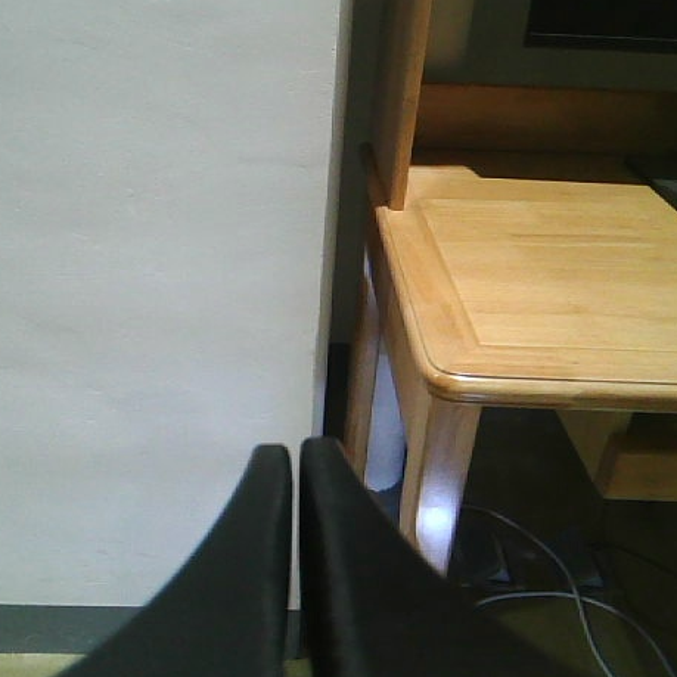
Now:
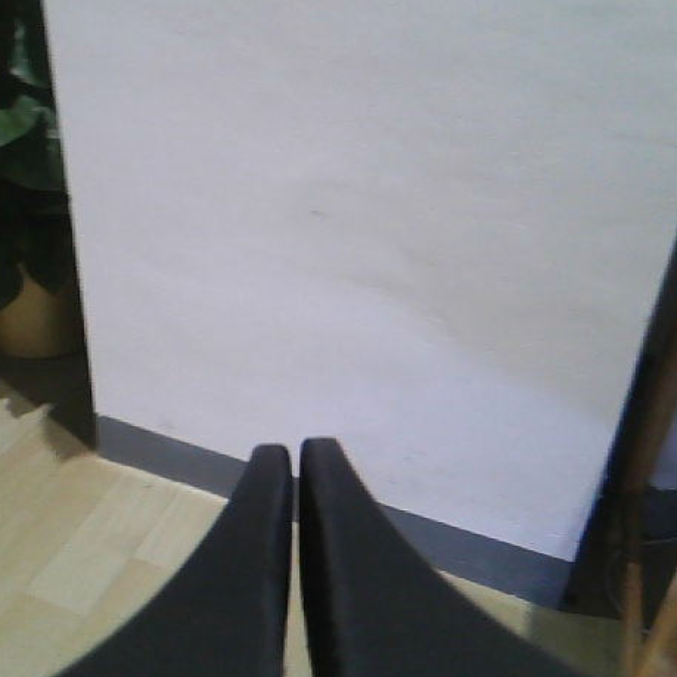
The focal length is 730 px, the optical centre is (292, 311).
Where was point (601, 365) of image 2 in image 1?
[281, 407]
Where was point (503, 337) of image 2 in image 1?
[172, 398]
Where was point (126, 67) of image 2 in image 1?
out of view
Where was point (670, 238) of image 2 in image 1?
[318, 264]
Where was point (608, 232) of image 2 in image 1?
[254, 267]
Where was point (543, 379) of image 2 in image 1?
[227, 434]
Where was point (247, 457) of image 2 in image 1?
out of view
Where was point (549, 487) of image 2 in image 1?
hidden
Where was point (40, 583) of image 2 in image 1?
out of view
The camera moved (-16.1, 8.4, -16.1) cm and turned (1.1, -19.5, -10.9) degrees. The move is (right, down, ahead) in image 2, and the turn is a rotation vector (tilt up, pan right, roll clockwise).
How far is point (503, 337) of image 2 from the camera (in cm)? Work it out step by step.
In image 1: (172, 398)
Lens distortion: small
Corrected for the turn = (172, 398) rotated by (-1.1, 19.5, 10.9) degrees = (406, 412)
Parallax in x = 406 − 503 = -97 px
Pixels from centre = 406 − 292 = 114 px
Depth = (focal length × move right − pixels from centre × move ahead) ÷ parallax = (730 × (-16.1) − 114 × (-16.1)) ÷ (-97) = (-11753 − (-1835.4)) ÷ (-97) = -9917.6 ÷ (-97) = 102.2 cm
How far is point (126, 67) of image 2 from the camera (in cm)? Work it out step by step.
In image 1: out of view, so can't triangulate
Depth by eye ≈ 106.6 cm
